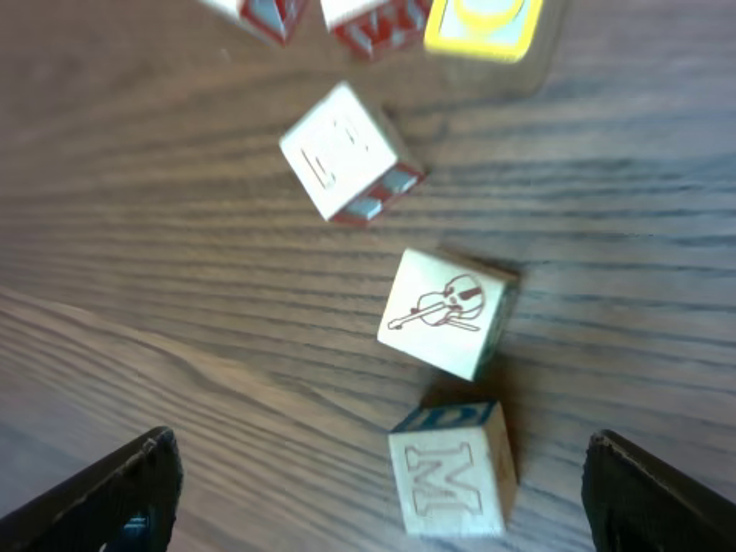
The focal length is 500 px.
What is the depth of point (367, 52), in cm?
17.2
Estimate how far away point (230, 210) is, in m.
0.203
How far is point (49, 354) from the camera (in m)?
0.250
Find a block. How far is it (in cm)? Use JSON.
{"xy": [456, 471], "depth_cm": 13.7}
